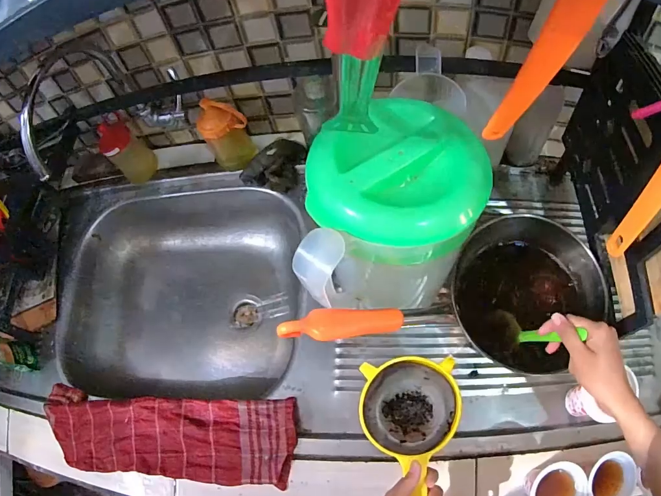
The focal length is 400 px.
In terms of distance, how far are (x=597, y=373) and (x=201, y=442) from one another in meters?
0.479

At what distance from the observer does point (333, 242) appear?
29.9 centimetres

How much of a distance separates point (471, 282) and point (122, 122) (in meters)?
0.631

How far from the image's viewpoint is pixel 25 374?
1.875 ft

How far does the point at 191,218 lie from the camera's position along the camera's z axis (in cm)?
76.6

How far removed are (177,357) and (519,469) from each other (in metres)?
0.605

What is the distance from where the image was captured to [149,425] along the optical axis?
0.481 metres

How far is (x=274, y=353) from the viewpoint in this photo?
647 millimetres

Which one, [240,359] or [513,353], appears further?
[240,359]

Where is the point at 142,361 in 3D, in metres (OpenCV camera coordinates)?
(-0.372, 0.211, 0.695)

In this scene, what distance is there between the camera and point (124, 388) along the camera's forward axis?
2.244ft

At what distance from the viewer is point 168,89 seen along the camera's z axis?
0.577m

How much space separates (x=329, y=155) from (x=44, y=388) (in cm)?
62.2

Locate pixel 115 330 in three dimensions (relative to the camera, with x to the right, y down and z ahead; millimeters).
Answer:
(-440, 153, 715)

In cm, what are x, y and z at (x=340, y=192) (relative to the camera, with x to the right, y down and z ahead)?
(0.7, -4.3, 30.8)

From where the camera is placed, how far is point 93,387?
67.2 centimetres

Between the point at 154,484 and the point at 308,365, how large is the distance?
0.286 meters

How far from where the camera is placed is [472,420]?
1.533 ft

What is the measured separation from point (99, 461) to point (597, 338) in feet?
2.216
